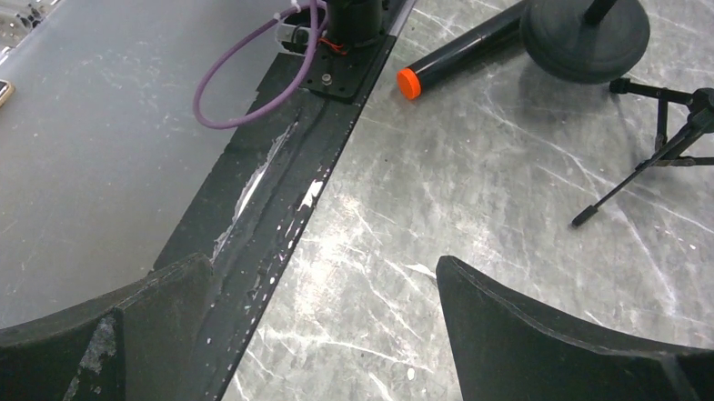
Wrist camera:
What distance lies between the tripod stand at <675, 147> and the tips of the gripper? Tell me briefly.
Roughly 35.4cm.
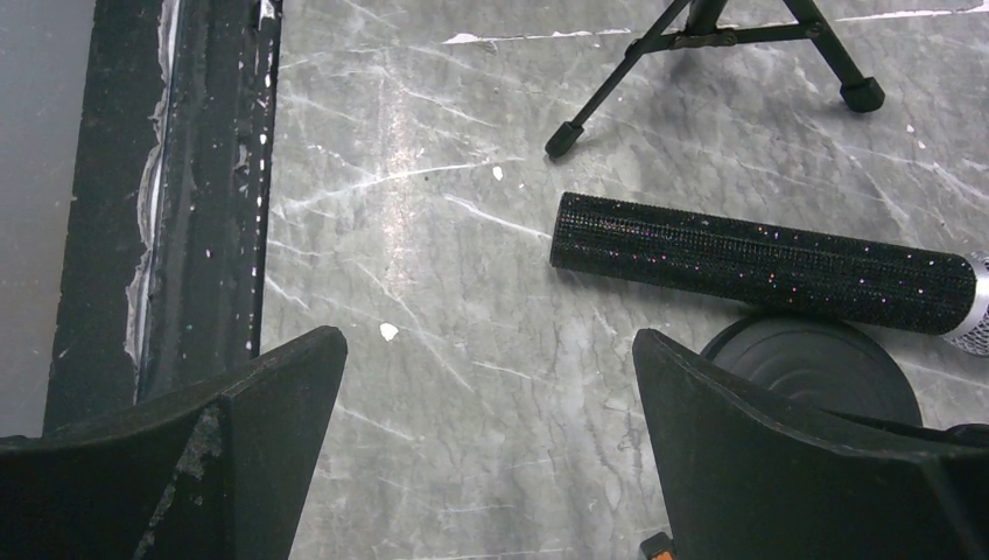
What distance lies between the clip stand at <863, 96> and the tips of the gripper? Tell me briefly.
Roughly 25.7cm.
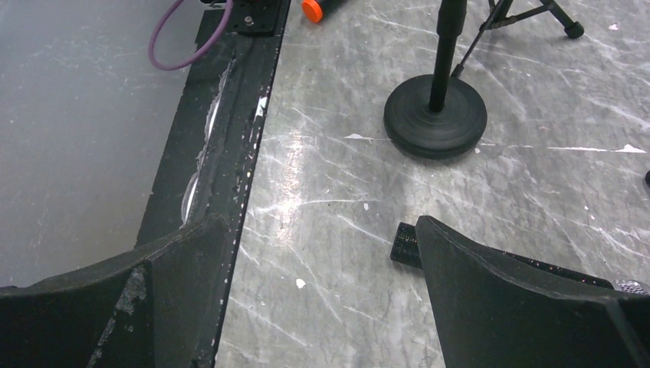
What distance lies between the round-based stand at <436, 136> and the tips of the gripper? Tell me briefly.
Roughly 26.3cm.
